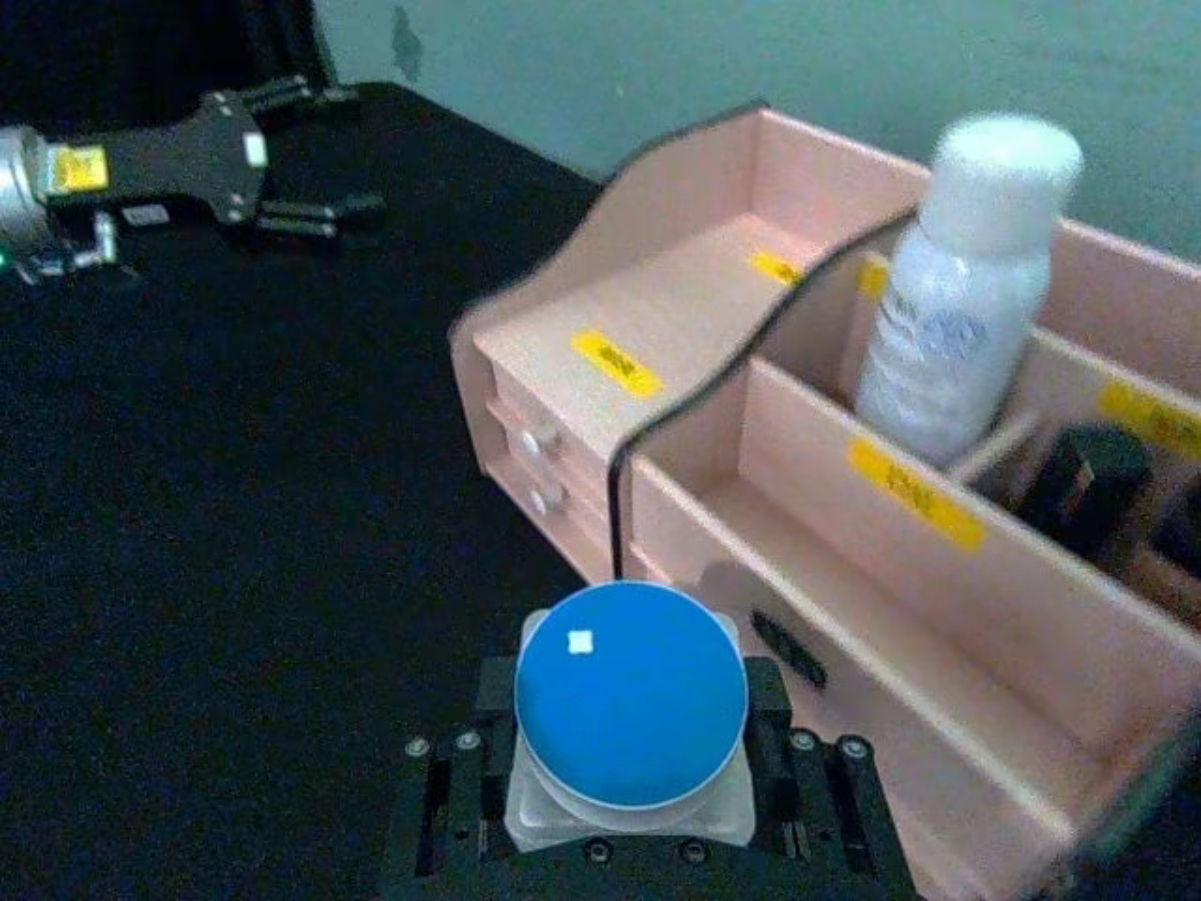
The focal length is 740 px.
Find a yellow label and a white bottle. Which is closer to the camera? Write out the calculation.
Yellow label: pixel (873, 464), depth ≈ 24.2 cm
White bottle: pixel (969, 280), depth ≈ 20.5 cm
Depths: 20.5 < 24.2
Closer to the camera: white bottle
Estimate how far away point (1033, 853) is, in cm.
17.7
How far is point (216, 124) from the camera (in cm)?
36.4
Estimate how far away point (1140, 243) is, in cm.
33.0
